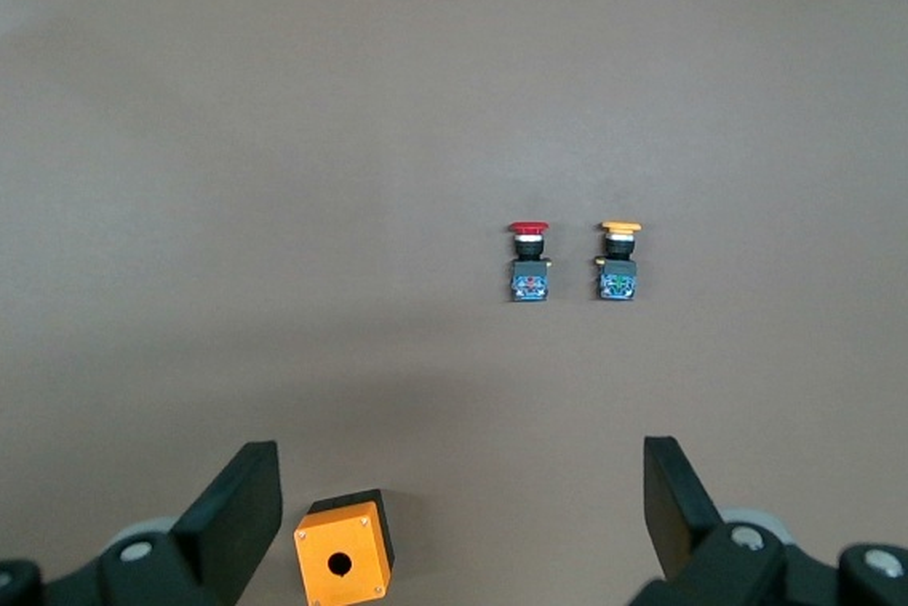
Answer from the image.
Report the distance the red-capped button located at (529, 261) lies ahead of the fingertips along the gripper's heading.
45 centimeters
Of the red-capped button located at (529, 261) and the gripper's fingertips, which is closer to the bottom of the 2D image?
The gripper's fingertips
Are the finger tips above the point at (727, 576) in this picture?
Yes
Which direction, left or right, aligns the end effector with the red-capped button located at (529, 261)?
Right
